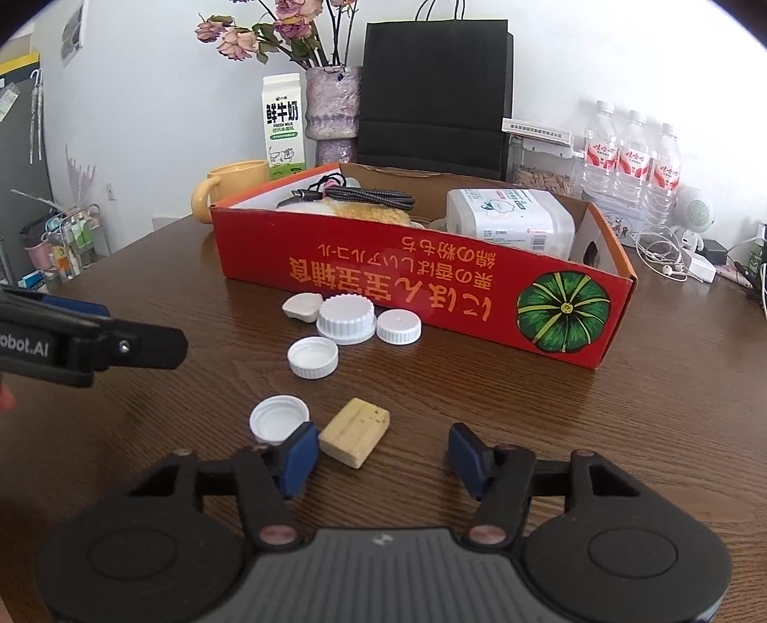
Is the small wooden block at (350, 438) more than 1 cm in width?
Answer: Yes.
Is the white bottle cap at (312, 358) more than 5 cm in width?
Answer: No.
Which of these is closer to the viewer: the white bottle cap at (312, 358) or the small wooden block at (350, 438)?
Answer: The small wooden block is nearer the lens.
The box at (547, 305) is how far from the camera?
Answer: Roughly 19.9 cm from the viewpoint.
